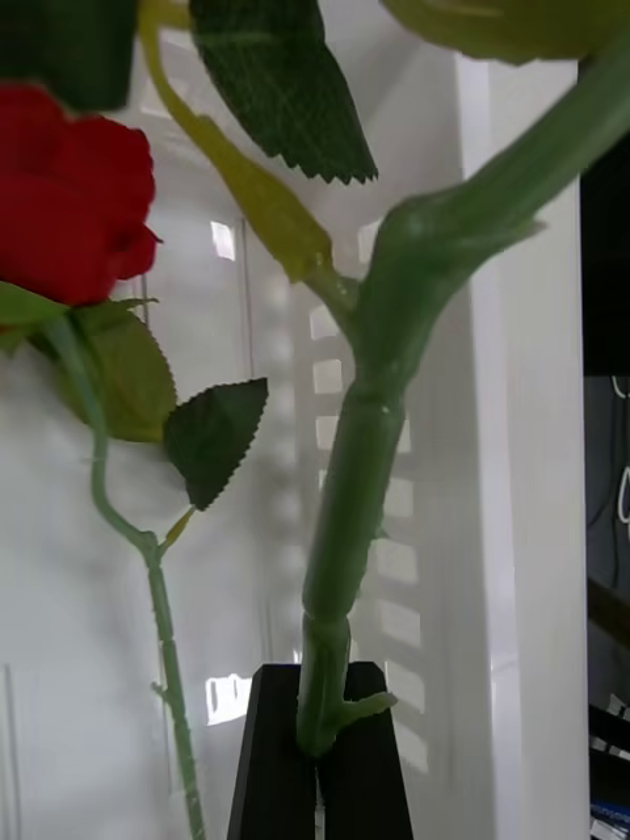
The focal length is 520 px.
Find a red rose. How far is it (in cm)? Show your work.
Position in the image: (68, 211)
Edge pixels: (78, 120), (78, 303)
Size in pixels = 303 - 120 = 183 px
Real size ~ 5.0 cm
Depth = focal length * real size / size in pixels = 520 * 5.0 / 183 = 14.2 cm
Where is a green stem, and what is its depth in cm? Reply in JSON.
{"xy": [62, 334], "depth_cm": 16.4}
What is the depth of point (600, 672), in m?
1.38
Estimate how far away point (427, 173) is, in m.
0.18
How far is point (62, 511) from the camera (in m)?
0.20
